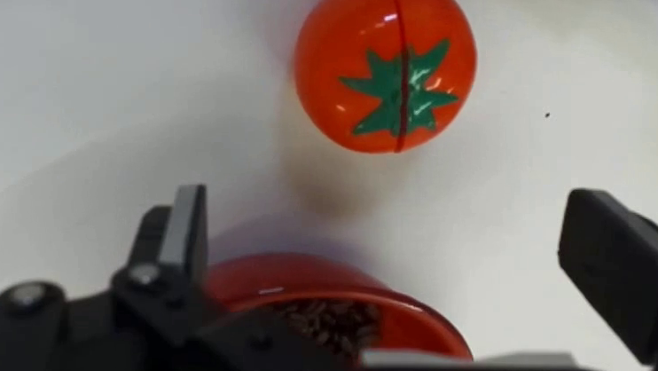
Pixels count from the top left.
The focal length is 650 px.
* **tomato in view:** yes
